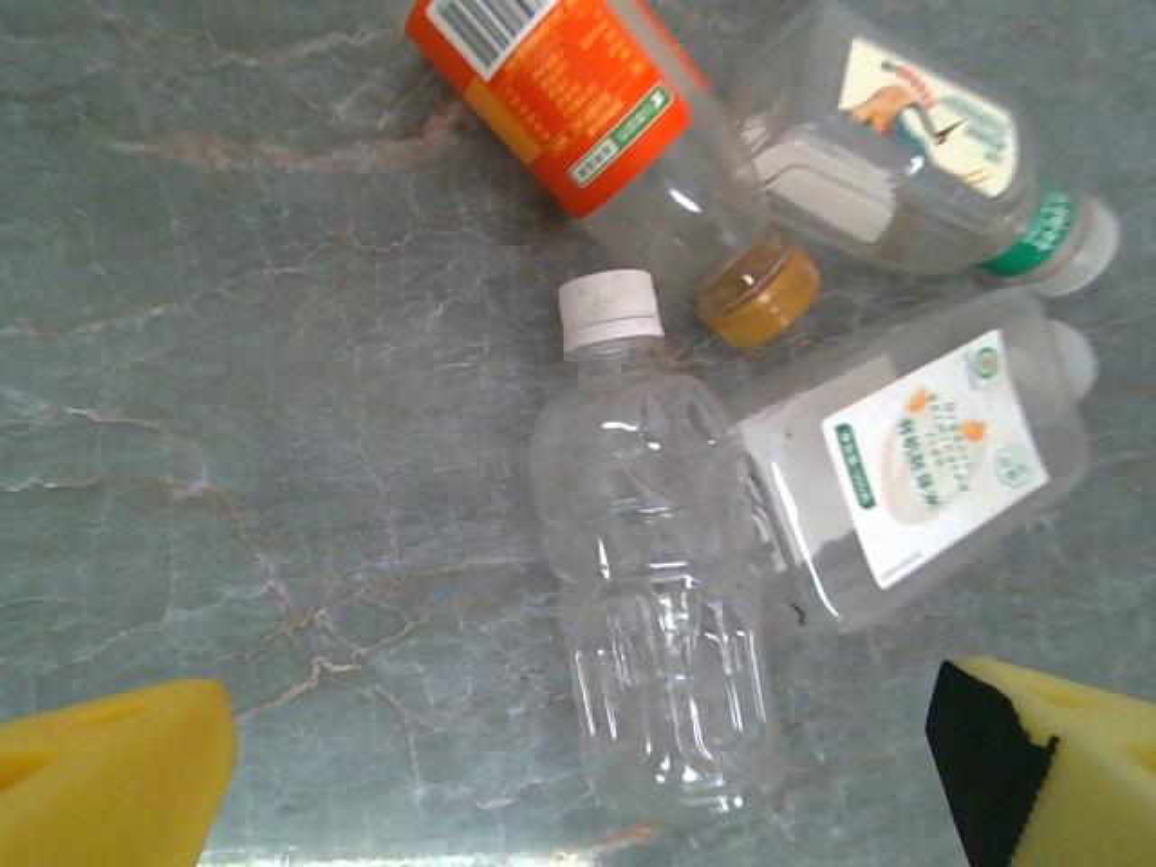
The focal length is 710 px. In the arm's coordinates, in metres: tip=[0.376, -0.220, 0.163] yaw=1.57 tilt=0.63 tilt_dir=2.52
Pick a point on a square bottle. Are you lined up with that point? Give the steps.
Square bottle: pixel (904, 479)
Where the gripper would land if lowered vertically: (405, 566)
Offset right in the picture: about 0.153 m
Offset up in the picture: about 0.025 m
Picture right, in the arm's axes = (cos(yaw), sin(yaw)) = (cos(1.57), sin(1.57)) = (0.001, 1.000)
Picture up, in the arm's axes = (-sin(yaw), cos(yaw)) = (-1.000, 0.001)
Move = offset right * picture right + offset up * picture up = 0.153 * (0.001, 1.000) + 0.025 * (-1.000, 0.001) = (-0.025, 0.153) m
New position = tip + move = (0.376, -0.220) + (-0.025, 0.153) = (0.351, -0.067) m
Distance to move = sqrt((-0.025)^2 + 0.153^2) = 0.155 m
Lined up (within 0.02 m)? 0.155 >= 0.02, so no
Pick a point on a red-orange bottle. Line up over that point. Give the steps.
Red-orange bottle: pixel (578, 91)
Where the gripper would land if lowered vertically: (405, 566)
Offset right in the picture: about 0.039 m
Offset up in the picture: about 0.135 m
Picture right, in the arm's axes = (cos(yaw), sin(yaw)) = (cos(1.57), sin(1.57)) = (0.001, 1.000)
Picture up, in the arm's axes = (-sin(yaw), cos(yaw)) = (-1.000, 0.001)
Move = offset right * picture right + offset up * picture up = 0.039 * (0.001, 1.000) + 0.135 * (-1.000, 0.001) = (-0.135, 0.039) m
New position = tip + move = (0.376, -0.220) + (-0.135, 0.039) = (0.241, -0.181) m
Distance to move = sqrt((-0.135)^2 + 0.039^2) = 0.141 m
Already lined up (within 0.02 m)? 0.141 >= 0.02, so no
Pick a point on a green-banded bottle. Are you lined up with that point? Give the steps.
Green-banded bottle: pixel (904, 145)
Where the gripper would land if lowered vertically: (405, 566)
Offset right in the picture: about 0.151 m
Offset up in the picture: about 0.135 m
Picture right, in the arm's axes = (cos(yaw), sin(yaw)) = (cos(1.57), sin(1.57)) = (0.001, 1.000)
Picture up, in the arm's axes = (-sin(yaw), cos(yaw)) = (-1.000, 0.001)
Move = offset right * picture right + offset up * picture up = 0.151 * (0.001, 1.000) + 0.135 * (-1.000, 0.001) = (-0.135, 0.151) m
New position = tip + move = (0.376, -0.220) + (-0.135, 0.151) = (0.241, -0.069) m
Distance to move = sqrt((-0.135)^2 + 0.151^2) = 0.203 m
Lined up (within 0.02 m)? 0.203 >= 0.02, so no
